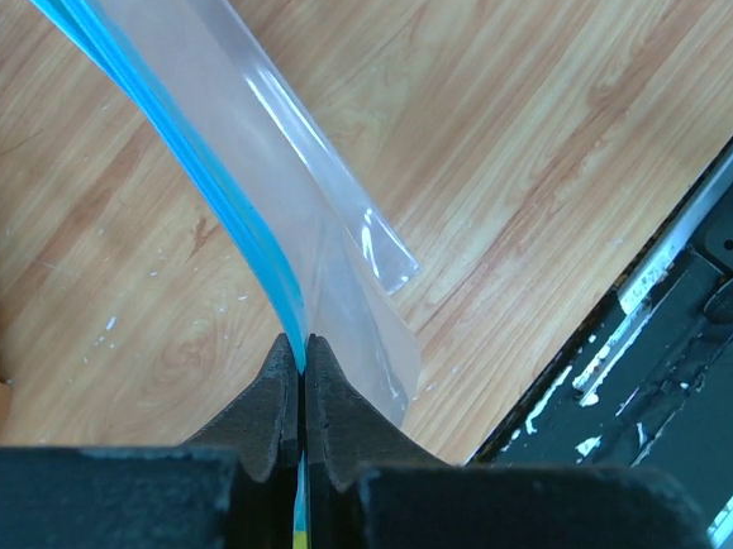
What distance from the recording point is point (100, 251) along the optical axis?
30.8cm

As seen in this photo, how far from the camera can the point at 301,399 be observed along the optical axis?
0.102 m

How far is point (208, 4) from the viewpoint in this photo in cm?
31.6

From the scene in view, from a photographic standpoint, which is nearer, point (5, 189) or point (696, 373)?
point (5, 189)

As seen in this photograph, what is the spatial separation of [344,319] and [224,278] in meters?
0.074

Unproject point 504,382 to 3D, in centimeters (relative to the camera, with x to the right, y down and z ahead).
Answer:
(7.8, 6.3, 32.4)

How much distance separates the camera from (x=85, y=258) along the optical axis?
307 millimetres

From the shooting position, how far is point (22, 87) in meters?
0.308

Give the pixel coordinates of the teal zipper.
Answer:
[250, 234]

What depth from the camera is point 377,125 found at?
0.324 meters

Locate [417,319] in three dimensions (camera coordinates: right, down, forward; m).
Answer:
(0.028, 0.026, 0.321)

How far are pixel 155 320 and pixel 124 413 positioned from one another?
0.057m

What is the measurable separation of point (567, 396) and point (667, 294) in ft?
0.273

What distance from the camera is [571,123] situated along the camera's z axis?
1.093 feet

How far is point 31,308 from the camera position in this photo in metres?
0.303

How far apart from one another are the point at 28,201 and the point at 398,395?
24.5cm
